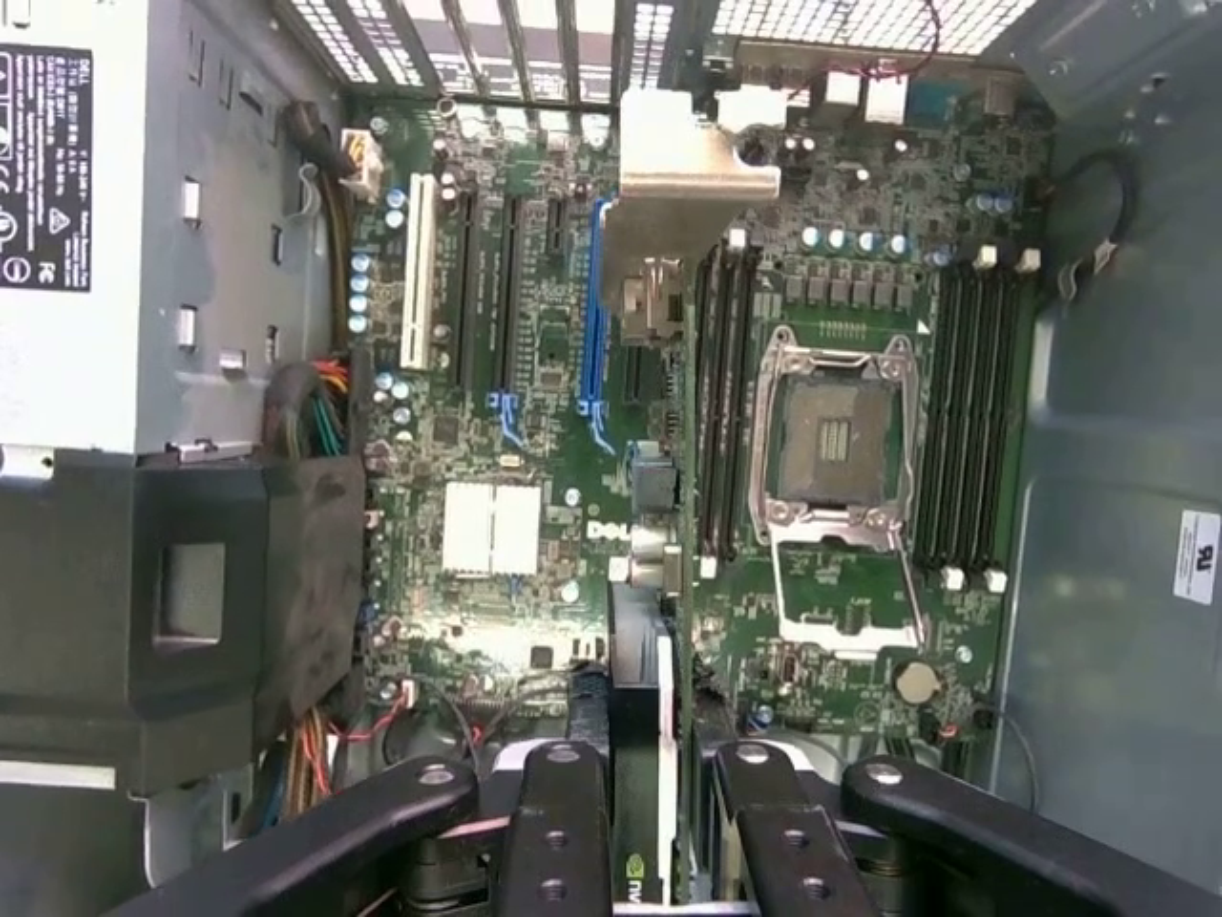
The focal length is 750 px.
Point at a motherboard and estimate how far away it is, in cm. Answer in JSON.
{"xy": [850, 354], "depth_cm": 35.1}
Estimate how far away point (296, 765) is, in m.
0.29
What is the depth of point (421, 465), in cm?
35.2
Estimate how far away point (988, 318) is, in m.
0.35
